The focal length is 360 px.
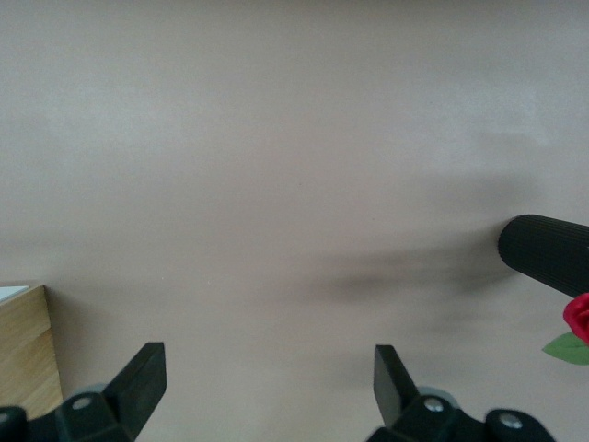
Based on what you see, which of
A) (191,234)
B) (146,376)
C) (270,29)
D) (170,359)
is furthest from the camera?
(170,359)

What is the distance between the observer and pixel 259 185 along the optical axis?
1.840 feet

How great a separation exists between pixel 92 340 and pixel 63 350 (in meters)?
0.053

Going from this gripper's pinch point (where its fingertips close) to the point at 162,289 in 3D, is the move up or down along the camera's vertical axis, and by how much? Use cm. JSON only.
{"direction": "down", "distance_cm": 5.1}

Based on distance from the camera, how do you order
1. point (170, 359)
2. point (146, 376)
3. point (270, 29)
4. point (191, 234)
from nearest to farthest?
point (146, 376), point (270, 29), point (191, 234), point (170, 359)

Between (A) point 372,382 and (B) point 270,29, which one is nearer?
(B) point 270,29

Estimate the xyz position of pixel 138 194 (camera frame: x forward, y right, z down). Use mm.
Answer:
(559, -249, -44)

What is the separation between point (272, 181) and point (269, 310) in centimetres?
21.6

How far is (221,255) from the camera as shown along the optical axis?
58.0cm

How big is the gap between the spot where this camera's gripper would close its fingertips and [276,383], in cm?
51.2

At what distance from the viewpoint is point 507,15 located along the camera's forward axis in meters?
0.524

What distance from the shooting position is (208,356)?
612 millimetres

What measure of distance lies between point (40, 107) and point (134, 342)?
40.0cm

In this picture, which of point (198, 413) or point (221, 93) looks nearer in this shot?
point (221, 93)

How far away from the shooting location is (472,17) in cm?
52.4

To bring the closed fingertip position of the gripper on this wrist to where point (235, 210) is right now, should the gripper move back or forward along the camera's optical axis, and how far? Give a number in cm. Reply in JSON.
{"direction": "forward", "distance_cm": 40.3}

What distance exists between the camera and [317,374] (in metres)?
0.622

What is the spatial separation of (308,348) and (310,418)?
0.138 metres

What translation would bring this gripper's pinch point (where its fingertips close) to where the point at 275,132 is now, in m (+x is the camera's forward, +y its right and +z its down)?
(0.383, -0.022, -0.198)

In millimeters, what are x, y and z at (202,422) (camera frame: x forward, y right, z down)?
(635, -169, 359)

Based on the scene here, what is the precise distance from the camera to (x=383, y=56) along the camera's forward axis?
531mm

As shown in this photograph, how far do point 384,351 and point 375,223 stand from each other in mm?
440

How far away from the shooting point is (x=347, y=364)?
620 millimetres

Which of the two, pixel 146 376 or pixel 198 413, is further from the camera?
pixel 198 413

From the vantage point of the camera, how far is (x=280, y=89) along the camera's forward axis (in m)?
0.536

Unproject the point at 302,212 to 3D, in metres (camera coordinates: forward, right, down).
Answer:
(0.570, 0.009, -0.016)

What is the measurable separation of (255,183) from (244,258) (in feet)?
0.403
